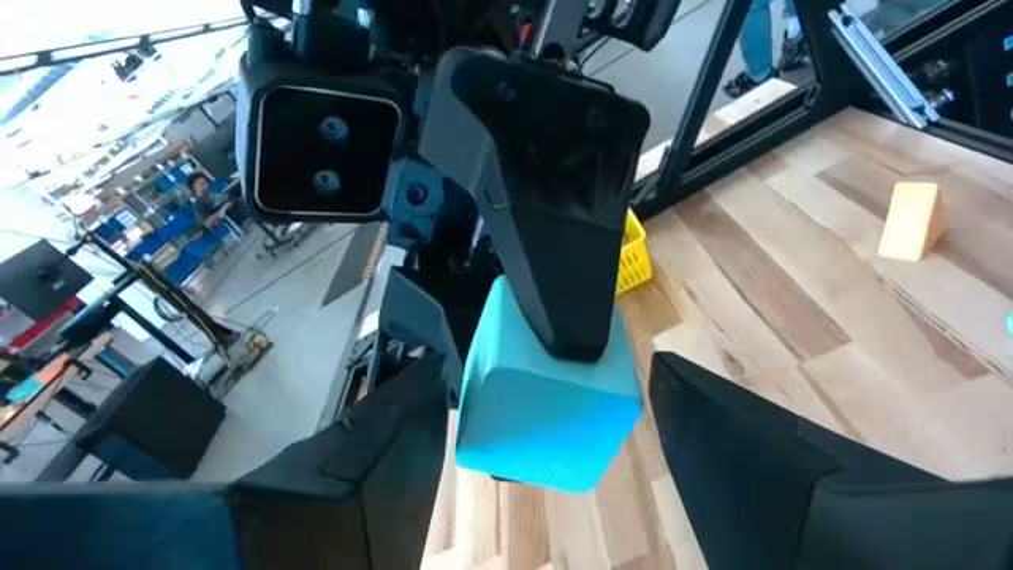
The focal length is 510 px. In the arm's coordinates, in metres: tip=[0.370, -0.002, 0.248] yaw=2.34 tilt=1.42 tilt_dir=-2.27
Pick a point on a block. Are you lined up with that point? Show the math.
Block: pixel (546, 396)
Where the gripper would land, going straight down: (557, 379)
Error right in the picture ≈ 0.002 m
Error up in the picture ≈ -0.015 m
Picture right, in the arm's axes = (cos(yaw), sin(yaw)) = (cos(2.34), sin(2.34)) = (-0.696, 0.718)
Picture up, in the arm's axes = (-sin(yaw), cos(yaw)) = (-0.718, -0.696)
Move = error right × picture right + error up × picture up = 0.002 × (-0.696, 0.718) + (-0.015) × (-0.718, -0.696) = (0.009, 0.012) m
Goal = tip + move = (0.370, -0.002) + (0.009, 0.012) = (0.379, 0.010) m
Length of the move = √(0.009² + 0.012²) = 0.015 m
Lined up (within 0.02 m)? 0.015 < 0.02, so yes
